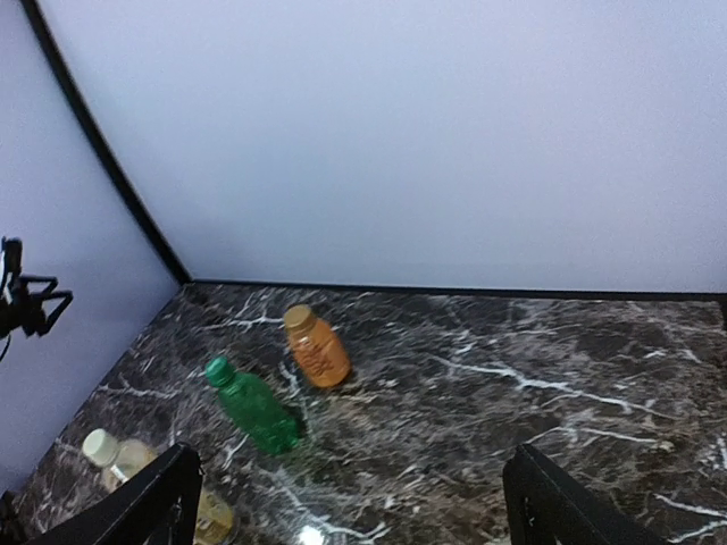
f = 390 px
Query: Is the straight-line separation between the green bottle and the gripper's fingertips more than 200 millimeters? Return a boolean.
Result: True
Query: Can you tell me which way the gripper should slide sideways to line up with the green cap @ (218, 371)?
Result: Left
